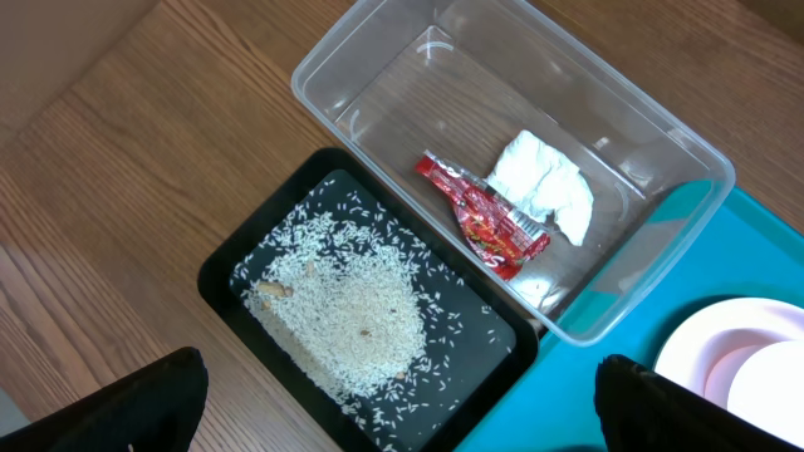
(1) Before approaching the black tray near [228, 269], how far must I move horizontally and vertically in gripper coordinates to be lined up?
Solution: 6.9 inches left, 5.7 inches down
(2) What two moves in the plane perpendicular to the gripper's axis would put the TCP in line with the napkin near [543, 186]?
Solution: 5.0 inches right, 2.2 inches down
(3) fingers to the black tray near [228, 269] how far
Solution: 14.1 inches
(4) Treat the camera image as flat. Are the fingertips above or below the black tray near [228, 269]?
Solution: below
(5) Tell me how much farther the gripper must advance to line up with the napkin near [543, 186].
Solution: 10.9 inches
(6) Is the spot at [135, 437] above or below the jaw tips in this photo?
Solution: below
